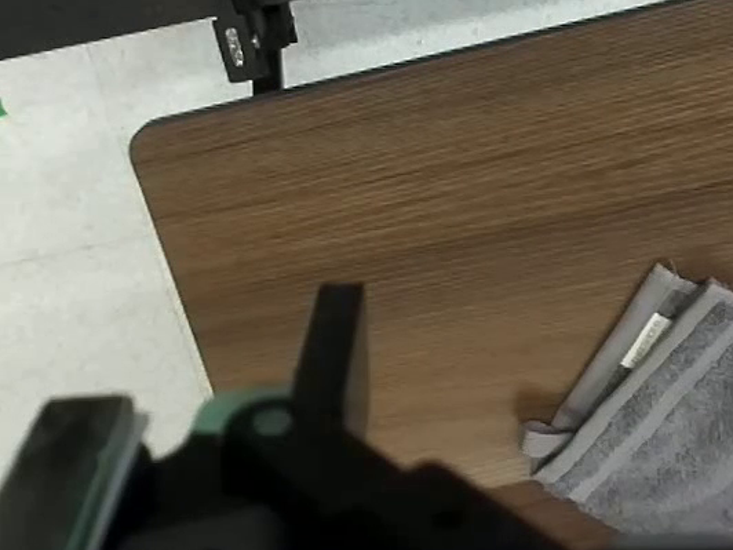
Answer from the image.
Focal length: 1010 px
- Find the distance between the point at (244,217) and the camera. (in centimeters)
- 61.2 cm
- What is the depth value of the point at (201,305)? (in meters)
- 0.640 m
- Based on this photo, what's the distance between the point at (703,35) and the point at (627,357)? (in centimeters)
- 20.8 cm
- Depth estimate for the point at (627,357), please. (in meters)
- 0.630 m
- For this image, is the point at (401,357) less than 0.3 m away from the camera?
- nope
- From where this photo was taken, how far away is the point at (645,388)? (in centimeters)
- 63.1 cm
